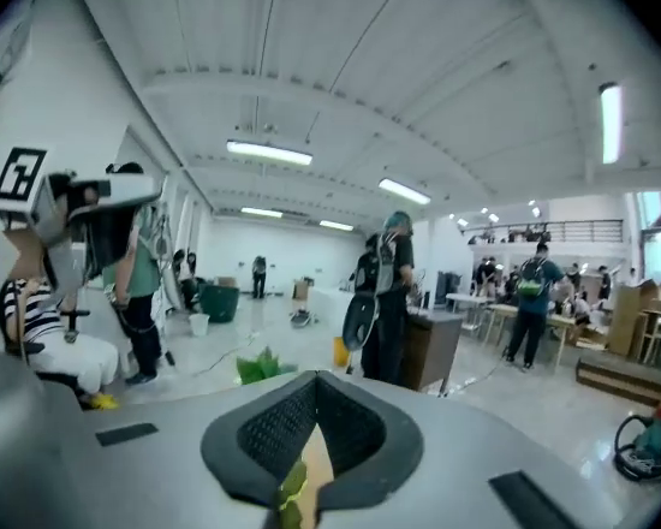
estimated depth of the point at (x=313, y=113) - 1895 mm
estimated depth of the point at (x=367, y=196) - 4121 mm
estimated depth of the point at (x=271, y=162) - 3052 mm
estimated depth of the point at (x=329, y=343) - 2516 mm
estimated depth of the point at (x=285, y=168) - 3276 mm
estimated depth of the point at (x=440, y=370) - 1277 mm
